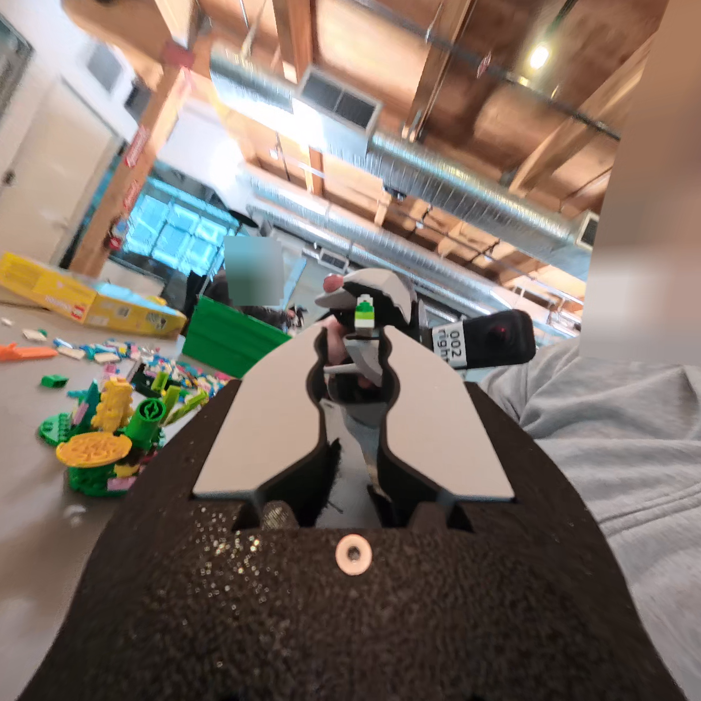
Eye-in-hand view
closer to camera (the spot at pixel column 355, row 133 vs the spot at pixel column 264, row 48) = The spot at pixel column 355, row 133.
the spot at pixel column 267, row 188 range from camera = 15.6 feet.
the spot at pixel column 404, row 203 to the spot at pixel column 267, row 188 straight line = 7.3 feet.
depth to the spot at pixel column 40, row 624 = 0.4 feet.
distance the spot at pixel column 264, row 48 to the spot at pixel column 344, row 133 = 5.2 feet.
the spot at pixel column 294, row 395 vs the spot at pixel column 404, row 203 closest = The spot at pixel column 294, row 395.
